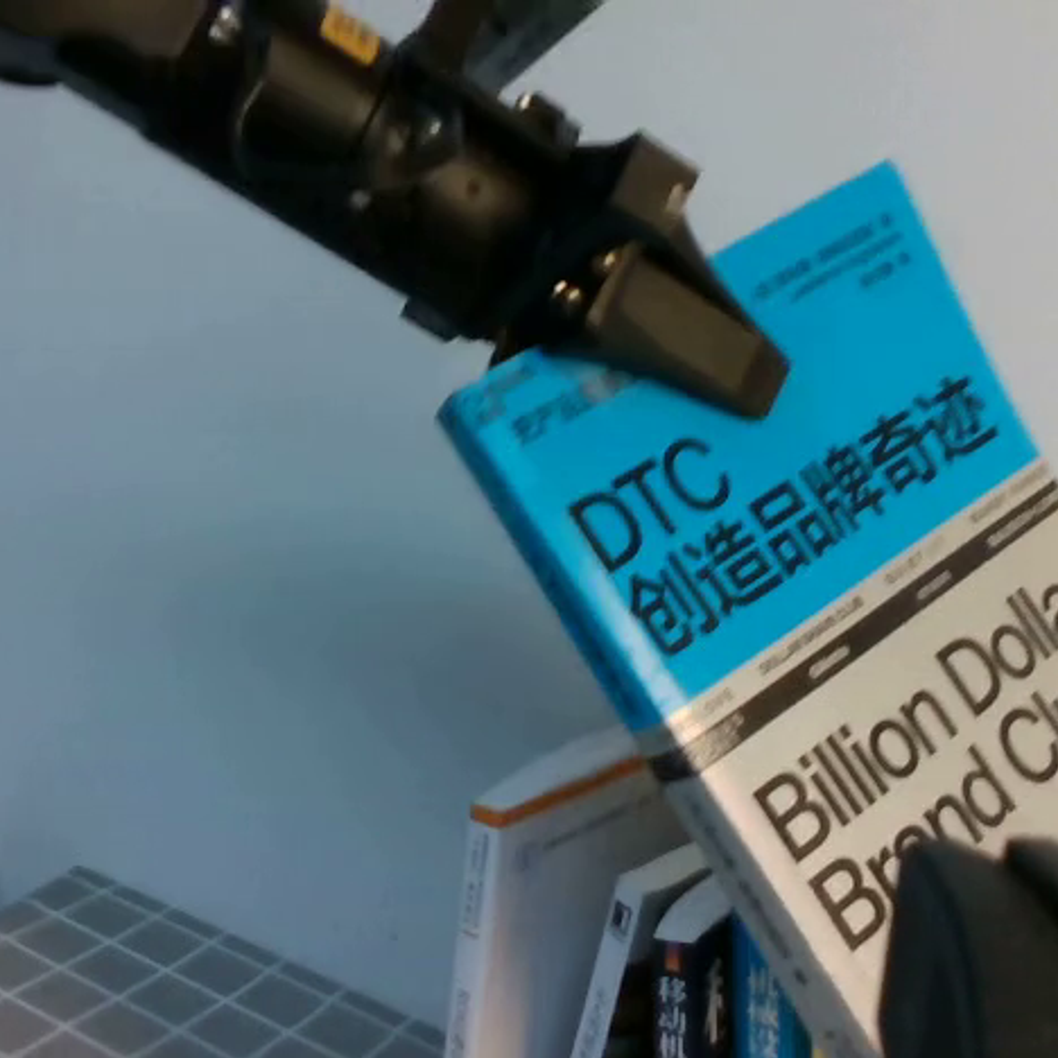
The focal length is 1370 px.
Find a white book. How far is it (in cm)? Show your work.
Location: (645, 891)
Edges: (574, 1039), (678, 848)
Span in the image = √((678 - 574)² + (1039 - 848)²) = 217 px
Physical span ≈ 7.9 cm
Depth = focal length × physical span / span in the image = 1370 × 7.9 / 217 = 49.9 cm
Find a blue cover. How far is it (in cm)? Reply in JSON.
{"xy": [681, 530], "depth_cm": 35.8}
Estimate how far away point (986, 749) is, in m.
0.389
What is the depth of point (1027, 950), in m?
0.094
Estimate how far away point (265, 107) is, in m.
0.325
